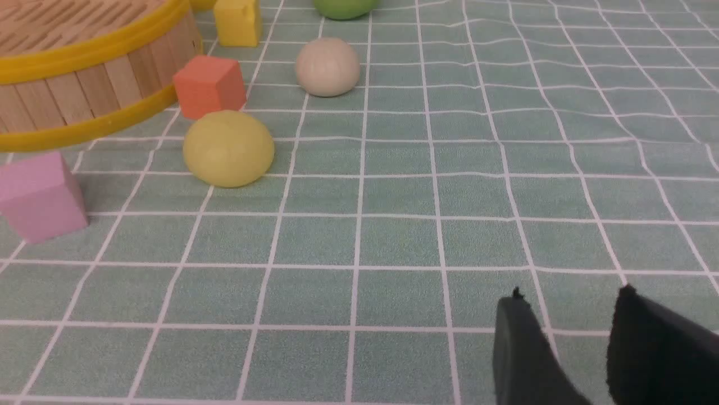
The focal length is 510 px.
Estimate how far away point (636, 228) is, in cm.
29.0
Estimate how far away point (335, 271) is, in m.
0.27
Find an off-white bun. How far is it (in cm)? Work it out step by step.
Position in the image: (327, 66)
Edge pixels: (296, 67), (360, 67)
Apparent span = 360 - 296 = 64 px
True span ≈ 5.1 cm
Depth = focal length * true span / apparent span = 510 * 5.1 / 64 = 40.6 cm
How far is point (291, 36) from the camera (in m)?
0.50
